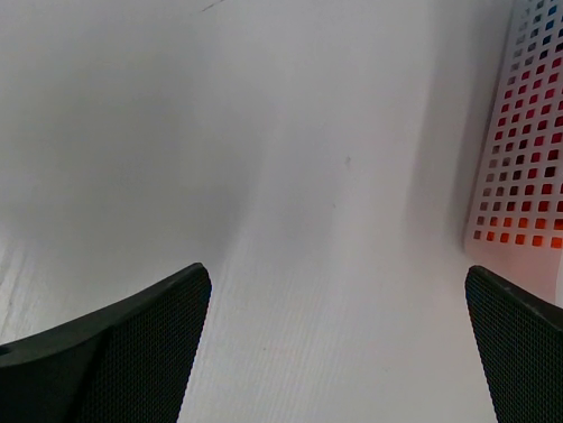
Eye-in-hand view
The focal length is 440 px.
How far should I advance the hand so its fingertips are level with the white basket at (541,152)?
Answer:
0.122 meters
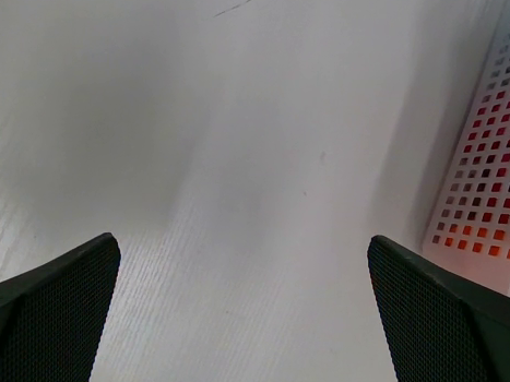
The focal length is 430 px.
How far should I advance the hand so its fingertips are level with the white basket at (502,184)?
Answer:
0.097 meters
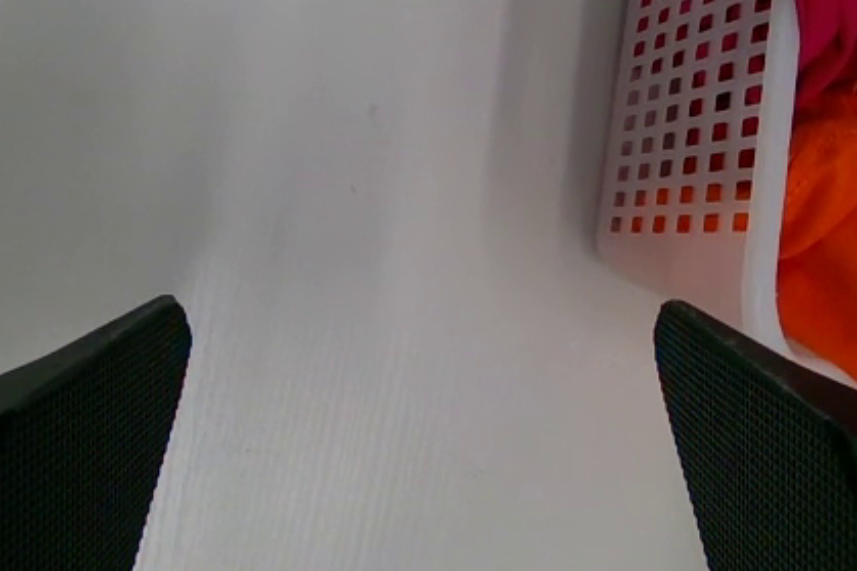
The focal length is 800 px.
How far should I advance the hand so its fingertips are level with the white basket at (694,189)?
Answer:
0.103 meters
